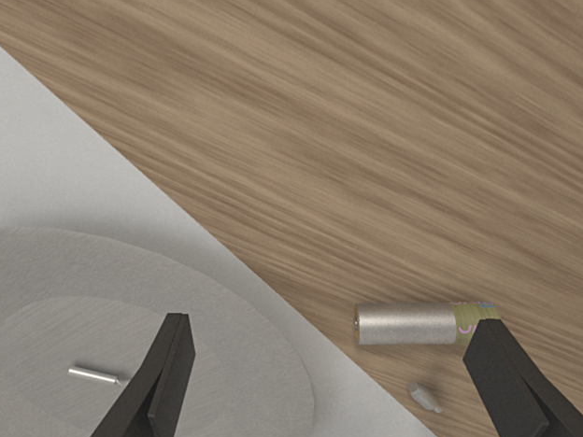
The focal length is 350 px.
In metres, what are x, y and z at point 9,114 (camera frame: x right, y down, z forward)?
(-0.118, -0.044, 0.146)

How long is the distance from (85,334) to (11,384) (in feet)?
0.283

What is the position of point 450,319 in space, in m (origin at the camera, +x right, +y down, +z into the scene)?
(0.079, 0.051, 0.178)

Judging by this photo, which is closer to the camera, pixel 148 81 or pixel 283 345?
pixel 148 81

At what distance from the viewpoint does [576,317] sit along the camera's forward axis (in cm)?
19.7

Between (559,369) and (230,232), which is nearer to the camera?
(230,232)

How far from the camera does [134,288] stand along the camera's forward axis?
0.182 m

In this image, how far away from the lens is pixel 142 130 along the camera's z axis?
0.148 metres

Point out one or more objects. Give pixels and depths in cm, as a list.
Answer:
- plate (84, 309): 19.9 cm
- plug (424, 396): 22.3 cm
- battery (419, 322): 17.8 cm

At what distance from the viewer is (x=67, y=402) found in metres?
0.248

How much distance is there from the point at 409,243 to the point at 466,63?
0.268 ft

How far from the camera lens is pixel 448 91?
137 mm

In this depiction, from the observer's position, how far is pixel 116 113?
14.5 centimetres

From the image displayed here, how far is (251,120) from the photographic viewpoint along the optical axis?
0.145 meters

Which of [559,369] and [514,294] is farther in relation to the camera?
[559,369]

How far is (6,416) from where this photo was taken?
24.9 cm

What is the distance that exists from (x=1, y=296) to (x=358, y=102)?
0.211 meters

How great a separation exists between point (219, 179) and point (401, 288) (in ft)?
0.364
